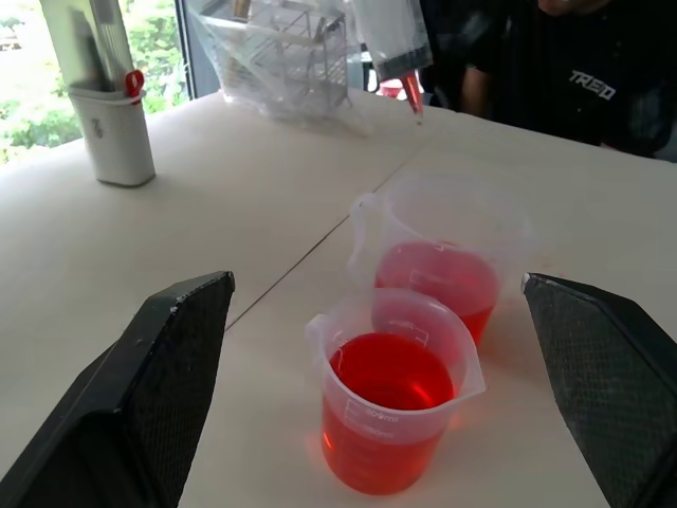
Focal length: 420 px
the spot at x=652, y=372 range from camera (inches) = 2.4
measured depth of the spot at x=185, y=394 (inches) = 2.8
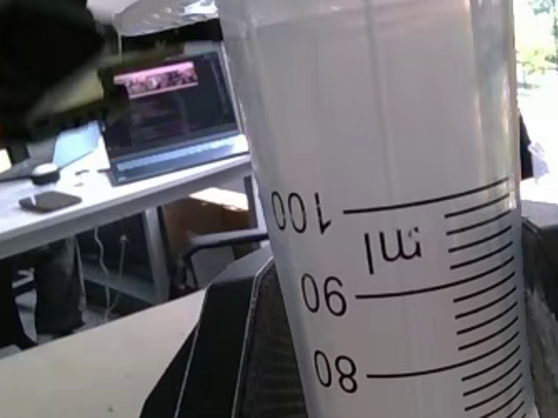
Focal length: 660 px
the spot at x=403, y=417 range from camera (inches) = 3.1
measured depth of the spot at x=345, y=297 (inches) = 3.0
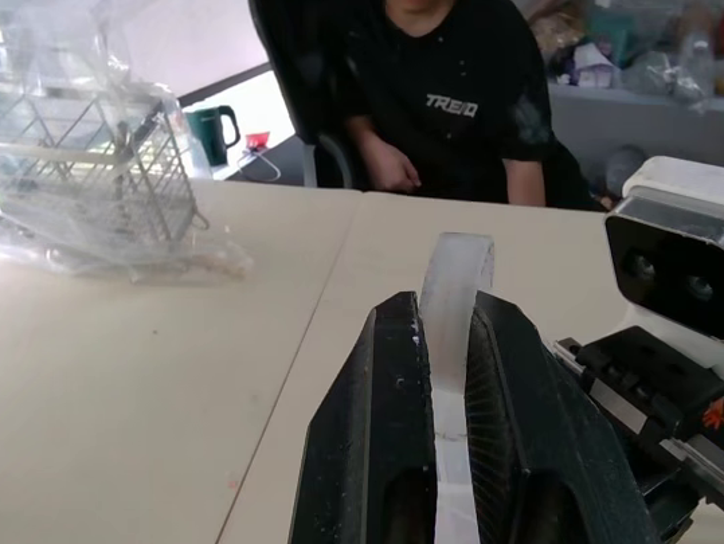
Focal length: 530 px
the spot at x=36, y=261 range from camera (inches) = 19.0
measured depth of the spot at x=697, y=92 (inches) = 50.8
